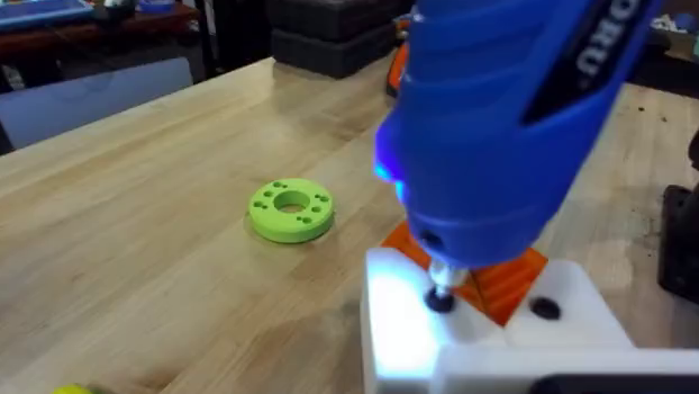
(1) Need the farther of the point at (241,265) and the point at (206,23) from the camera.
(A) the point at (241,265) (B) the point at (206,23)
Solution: (B) the point at (206,23)
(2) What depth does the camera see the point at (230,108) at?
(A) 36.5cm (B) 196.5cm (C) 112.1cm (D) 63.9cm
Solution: (D) 63.9cm
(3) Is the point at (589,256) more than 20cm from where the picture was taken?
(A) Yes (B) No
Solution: (A) Yes
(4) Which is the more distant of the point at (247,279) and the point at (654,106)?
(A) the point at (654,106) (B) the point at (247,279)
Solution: (A) the point at (654,106)
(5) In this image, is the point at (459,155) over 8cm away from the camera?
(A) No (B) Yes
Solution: (B) Yes
